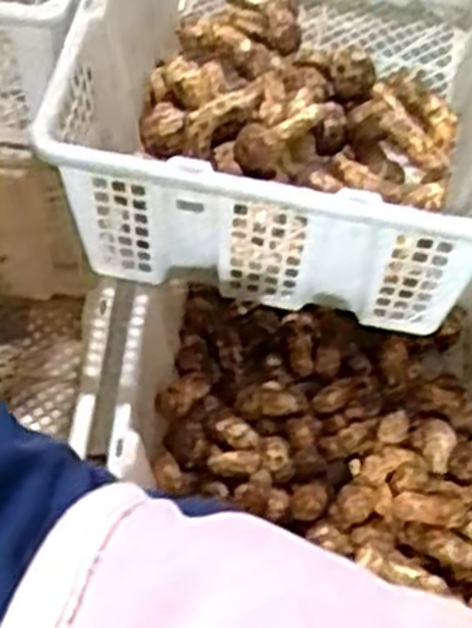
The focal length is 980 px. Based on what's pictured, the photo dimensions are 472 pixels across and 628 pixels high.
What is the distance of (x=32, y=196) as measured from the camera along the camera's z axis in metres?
0.949

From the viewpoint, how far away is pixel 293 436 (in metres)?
0.885

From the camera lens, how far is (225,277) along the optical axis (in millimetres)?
808

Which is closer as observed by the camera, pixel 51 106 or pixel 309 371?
pixel 51 106

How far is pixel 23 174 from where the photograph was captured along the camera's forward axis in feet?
3.000

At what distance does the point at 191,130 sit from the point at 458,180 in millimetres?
231

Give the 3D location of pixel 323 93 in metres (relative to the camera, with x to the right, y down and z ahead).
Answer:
(0.081, -0.204, 0.928)

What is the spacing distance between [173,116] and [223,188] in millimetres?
195

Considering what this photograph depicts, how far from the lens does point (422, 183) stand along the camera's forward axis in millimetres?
878

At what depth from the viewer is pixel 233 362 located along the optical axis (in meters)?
0.955

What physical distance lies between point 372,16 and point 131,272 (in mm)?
414

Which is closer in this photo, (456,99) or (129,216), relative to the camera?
(129,216)

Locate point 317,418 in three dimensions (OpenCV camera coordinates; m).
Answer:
(0.076, 0.098, 0.908)

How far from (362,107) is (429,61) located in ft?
0.512

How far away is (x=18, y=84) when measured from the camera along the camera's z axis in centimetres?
89.8

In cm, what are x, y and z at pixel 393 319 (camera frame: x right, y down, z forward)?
(13.0, 0.5, 81.7)

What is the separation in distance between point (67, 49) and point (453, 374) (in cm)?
48.0

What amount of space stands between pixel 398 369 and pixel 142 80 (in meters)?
0.360

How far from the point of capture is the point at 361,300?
2.639 ft

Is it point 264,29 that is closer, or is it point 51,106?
point 51,106

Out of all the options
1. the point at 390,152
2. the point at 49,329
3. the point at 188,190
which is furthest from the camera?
the point at 49,329

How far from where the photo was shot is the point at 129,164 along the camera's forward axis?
2.292ft

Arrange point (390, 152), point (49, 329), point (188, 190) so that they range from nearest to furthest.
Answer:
point (188, 190) < point (390, 152) < point (49, 329)
